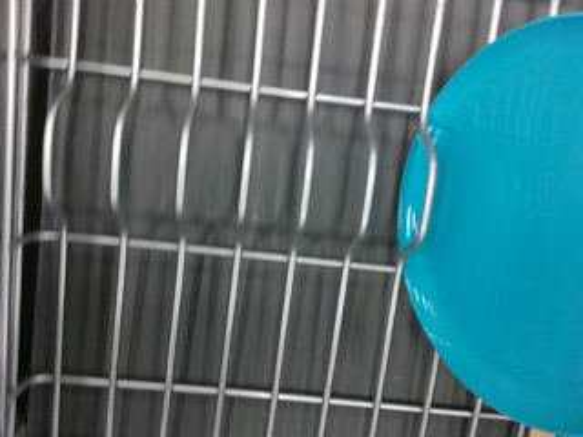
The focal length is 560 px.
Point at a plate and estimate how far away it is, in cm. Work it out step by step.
Pixel: (494, 274)
Endpoints: (493, 44), (493, 406)
Span in the image = 406 - 44 = 362 px
True span ≈ 17.1 cm
Depth = focal length × true span / span in the image = 560 × 17.1 / 362 = 26.5 cm
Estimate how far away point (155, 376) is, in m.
0.332
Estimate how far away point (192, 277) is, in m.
0.324
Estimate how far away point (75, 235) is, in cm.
30.1
